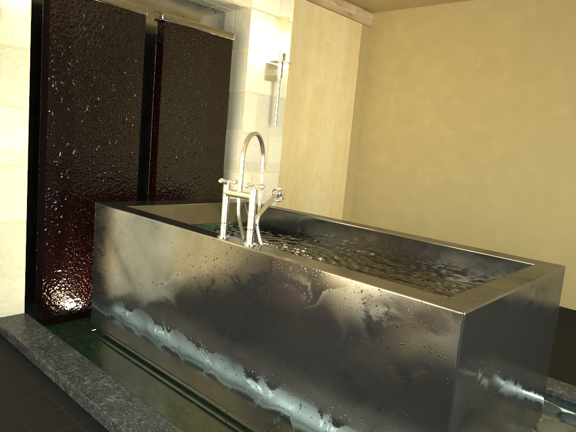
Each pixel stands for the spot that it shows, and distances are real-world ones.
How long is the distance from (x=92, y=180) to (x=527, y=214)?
3606 mm

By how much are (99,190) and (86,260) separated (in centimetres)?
44

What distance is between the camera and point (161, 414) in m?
1.95

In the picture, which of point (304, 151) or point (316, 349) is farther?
point (304, 151)

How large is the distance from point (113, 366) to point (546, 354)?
1999 millimetres

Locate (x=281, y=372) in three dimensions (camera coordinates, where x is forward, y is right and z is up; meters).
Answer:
(1.86, -0.02, -0.61)

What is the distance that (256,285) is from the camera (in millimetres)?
1936

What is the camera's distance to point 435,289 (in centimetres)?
202

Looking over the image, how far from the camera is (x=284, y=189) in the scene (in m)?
4.80

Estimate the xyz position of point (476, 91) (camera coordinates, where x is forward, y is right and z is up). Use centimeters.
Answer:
(469, 178, 110)

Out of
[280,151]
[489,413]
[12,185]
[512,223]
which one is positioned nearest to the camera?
[489,413]

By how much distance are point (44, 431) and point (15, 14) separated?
2.04m

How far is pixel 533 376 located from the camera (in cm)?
204

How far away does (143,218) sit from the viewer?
8.07 feet

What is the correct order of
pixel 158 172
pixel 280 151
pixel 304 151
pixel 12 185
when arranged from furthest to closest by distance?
pixel 304 151, pixel 280 151, pixel 158 172, pixel 12 185

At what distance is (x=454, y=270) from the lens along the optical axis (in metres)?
2.41

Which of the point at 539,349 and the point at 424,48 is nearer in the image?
the point at 539,349

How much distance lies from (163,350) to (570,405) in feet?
6.56

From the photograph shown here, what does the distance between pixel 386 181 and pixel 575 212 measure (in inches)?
72.2

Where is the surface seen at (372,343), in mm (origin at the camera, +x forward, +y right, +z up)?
(1586, 267, -429)

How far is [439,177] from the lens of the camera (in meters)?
4.97

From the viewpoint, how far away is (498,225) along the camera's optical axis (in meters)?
4.60

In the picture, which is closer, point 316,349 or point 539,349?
point 316,349
